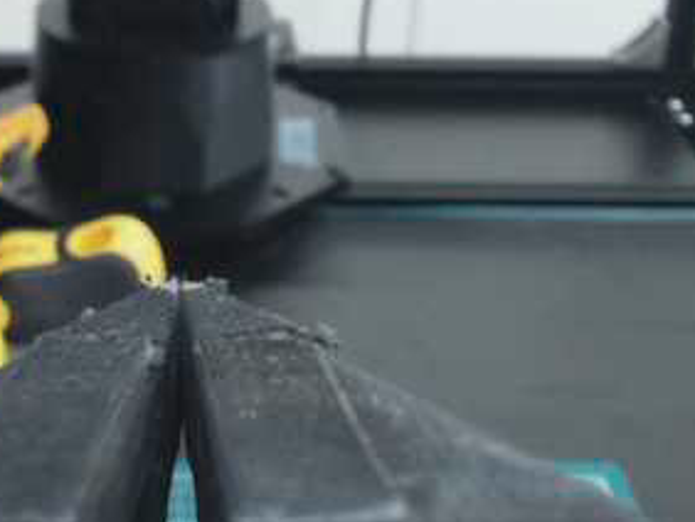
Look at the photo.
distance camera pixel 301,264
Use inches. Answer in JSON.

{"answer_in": 32.5}

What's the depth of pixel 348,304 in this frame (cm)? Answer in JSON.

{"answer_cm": 79.1}

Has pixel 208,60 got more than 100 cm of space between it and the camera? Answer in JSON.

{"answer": false}

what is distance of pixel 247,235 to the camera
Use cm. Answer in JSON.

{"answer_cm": 82.0}

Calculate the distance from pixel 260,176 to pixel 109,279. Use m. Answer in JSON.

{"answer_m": 0.467}

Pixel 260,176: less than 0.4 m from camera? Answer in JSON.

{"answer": false}

